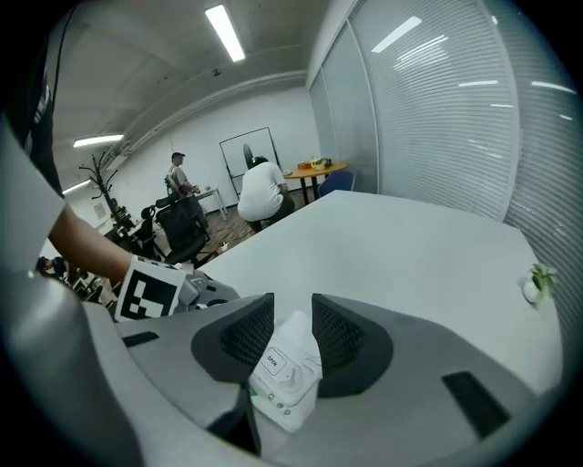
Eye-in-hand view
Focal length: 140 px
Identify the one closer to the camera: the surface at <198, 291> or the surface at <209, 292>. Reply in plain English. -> The nearer to the camera, of the surface at <198, 291> and the surface at <209, 292>, is the surface at <198, 291>.
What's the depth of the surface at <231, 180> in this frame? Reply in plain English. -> The distance between the lens and the surface at <231, 180> is 3.60 m.
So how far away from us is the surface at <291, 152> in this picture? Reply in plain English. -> The estimated depth of the surface at <291, 152> from the camera is 3.41 m.
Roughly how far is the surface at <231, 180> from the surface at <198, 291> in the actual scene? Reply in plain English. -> Measured in 3D, the distance from the surface at <231, 180> to the surface at <198, 291> is 4.09 m.
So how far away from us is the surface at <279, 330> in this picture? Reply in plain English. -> The distance between the lens and the surface at <279, 330> is 0.21 m.
